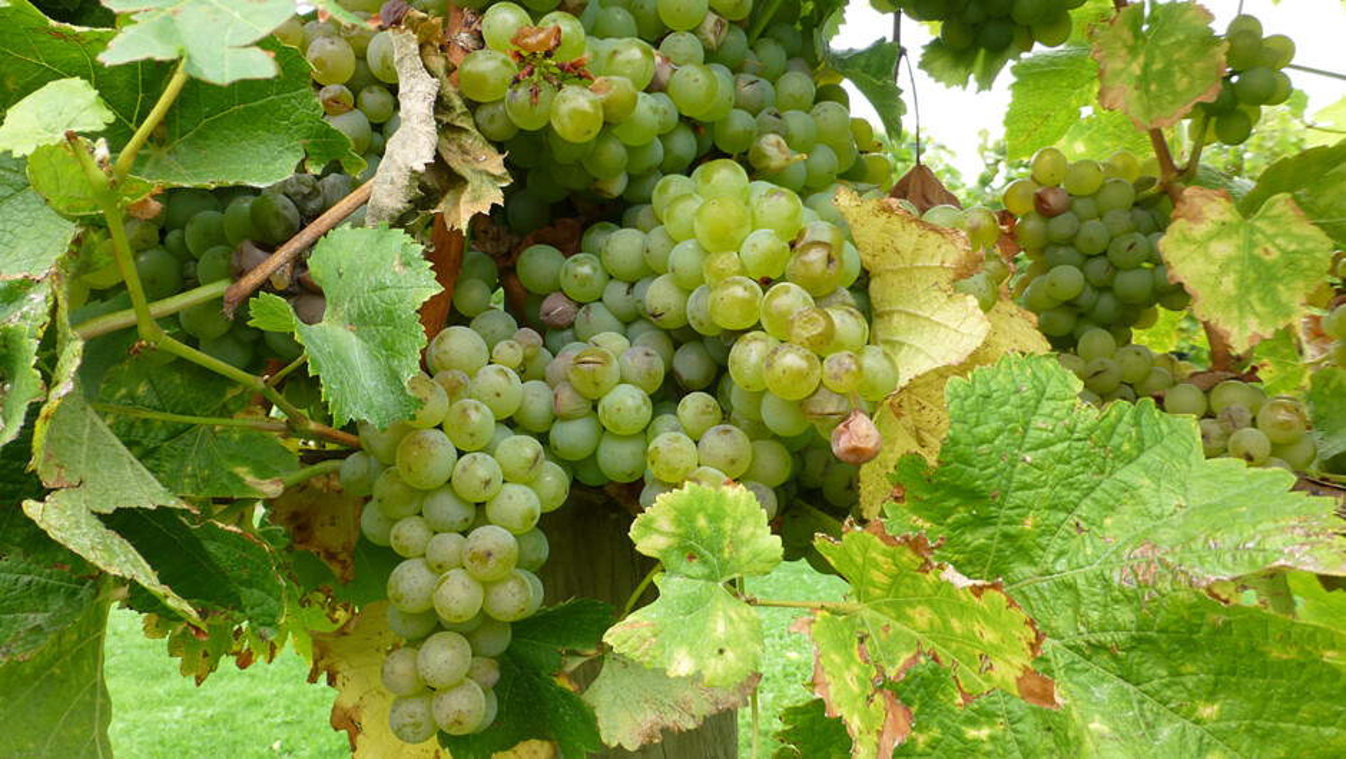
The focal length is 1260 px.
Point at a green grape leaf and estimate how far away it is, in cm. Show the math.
Position in the image: (912, 633)
Edges: (812, 622), (1035, 653)
Apparent size = √((1035 − 812)² + (653 − 622)²) = 225 px
True size ≈ 6.2 cm
Distance from the camera = focal length × true size ÷ apparent size = 1260 × 6.2 ÷ 225 = 34.7 cm
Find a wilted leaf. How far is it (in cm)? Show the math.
Position in the image: (915, 285)
Edges: (877, 199), (951, 364)
Apparent size = √((951 − 877)² + (364 − 199)²) = 181 px
True size ≈ 5.8 cm
Distance from the camera = focal length × true size ÷ apparent size = 1260 × 5.8 ÷ 181 = 40.4 cm
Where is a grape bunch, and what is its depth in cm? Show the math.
Position in the image: (457, 526)
Edges: (431, 736), (496, 311)
Apparent size = √((496 − 431)² + (736 − 311)²) = 430 px
True size ≈ 13.3 cm
Distance from the camera = focal length × true size ÷ apparent size = 1260 × 13.3 ÷ 430 = 39.0 cm
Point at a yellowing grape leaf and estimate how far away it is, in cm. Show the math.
Position in the image: (930, 407)
Edges: (861, 507), (1024, 310)
Apparent size = √((1024 − 861)² + (507 − 310)²) = 256 px
True size ≈ 8.5 cm
Distance from the camera = focal length × true size ÷ apparent size = 1260 × 8.5 ÷ 256 = 41.8 cm
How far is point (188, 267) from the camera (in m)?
0.43
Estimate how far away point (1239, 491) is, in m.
0.37
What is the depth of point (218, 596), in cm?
37.5
